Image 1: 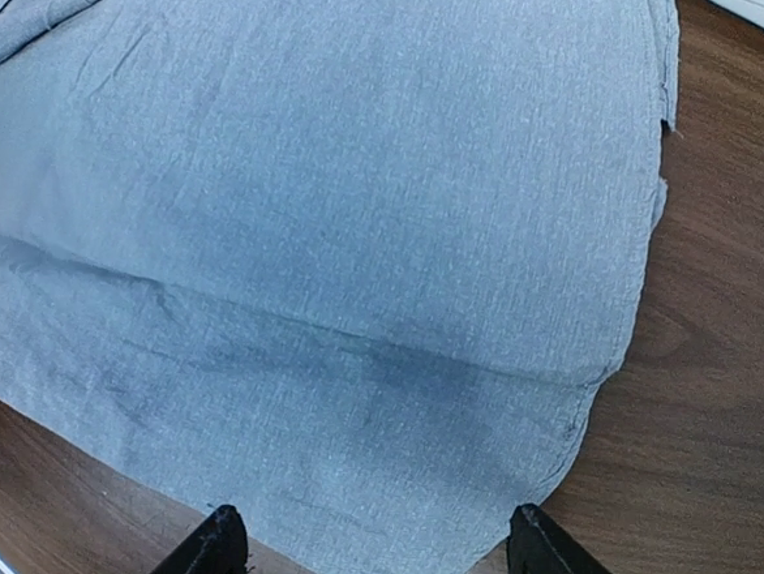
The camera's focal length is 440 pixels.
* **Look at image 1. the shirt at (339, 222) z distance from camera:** 17 cm
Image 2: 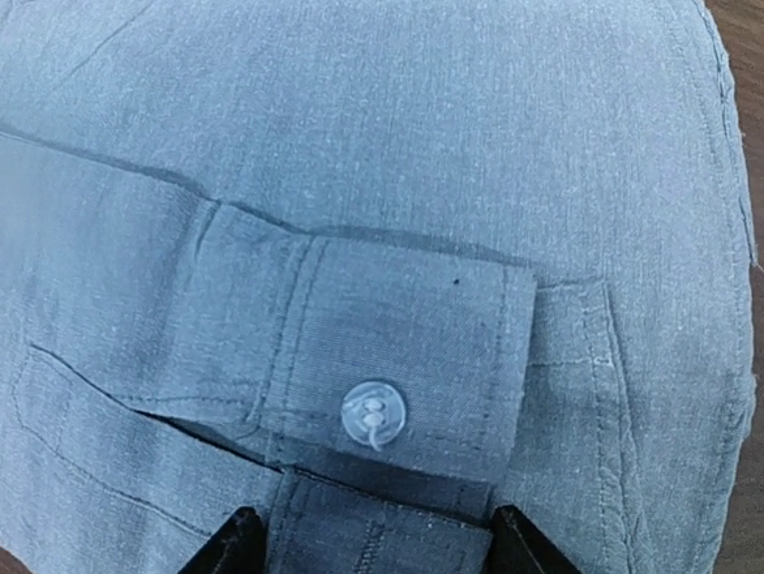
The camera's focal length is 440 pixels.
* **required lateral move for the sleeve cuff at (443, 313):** right
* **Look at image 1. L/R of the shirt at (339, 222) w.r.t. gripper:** left
